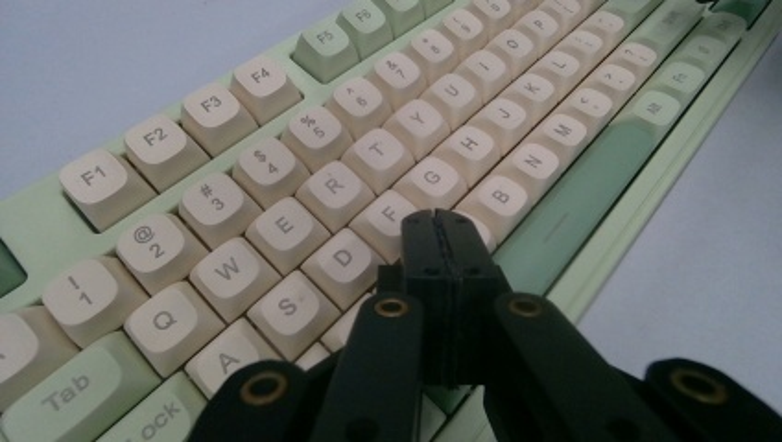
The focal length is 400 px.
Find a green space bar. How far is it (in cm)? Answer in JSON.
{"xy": [533, 256], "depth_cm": 11.5}
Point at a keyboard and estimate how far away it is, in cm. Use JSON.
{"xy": [519, 113], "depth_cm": 14.0}
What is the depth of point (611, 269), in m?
0.123
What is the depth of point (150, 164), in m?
0.115
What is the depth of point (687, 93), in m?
0.152
